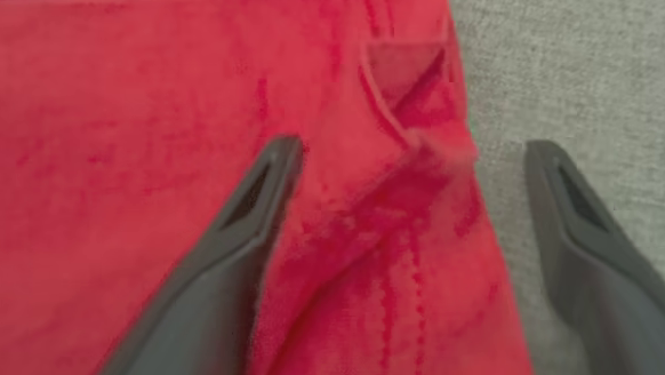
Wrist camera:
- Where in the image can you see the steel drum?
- I can't find the steel drum in this picture.
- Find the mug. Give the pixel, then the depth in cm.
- I can't answer that: there isn't a mug in the photo.
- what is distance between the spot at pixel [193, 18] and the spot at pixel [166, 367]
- My estimate is 7.4 centimetres.
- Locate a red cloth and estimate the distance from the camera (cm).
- [7, 180], 10.5 centimetres
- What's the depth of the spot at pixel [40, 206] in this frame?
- Around 10.3 centimetres.
